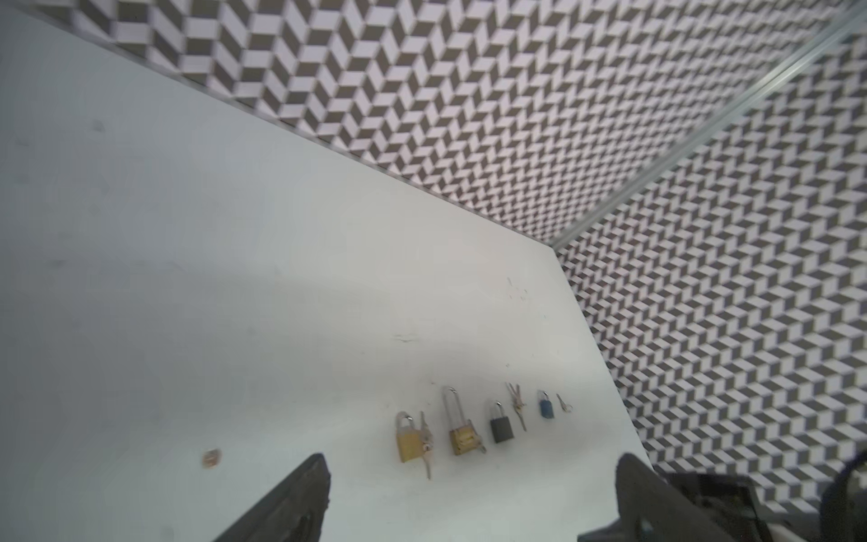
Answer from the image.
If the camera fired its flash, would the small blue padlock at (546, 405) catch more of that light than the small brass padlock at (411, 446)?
No.

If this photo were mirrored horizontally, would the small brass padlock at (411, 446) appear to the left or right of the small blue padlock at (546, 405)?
Right.

